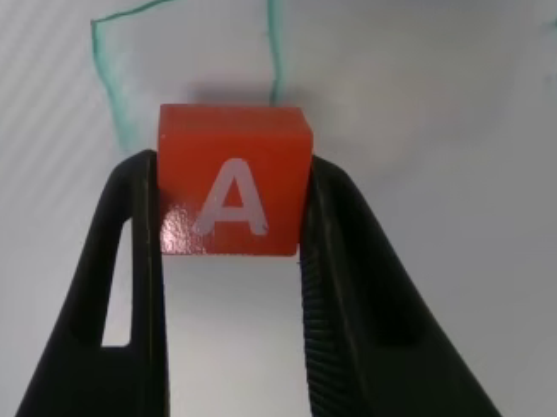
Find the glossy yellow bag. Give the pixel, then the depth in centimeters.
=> The camera can't see the glossy yellow bag from here.
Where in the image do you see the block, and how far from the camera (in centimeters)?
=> (x=232, y=181), 10.9cm
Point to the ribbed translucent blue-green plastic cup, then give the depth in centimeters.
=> I can't spot any ribbed translucent blue-green plastic cup.
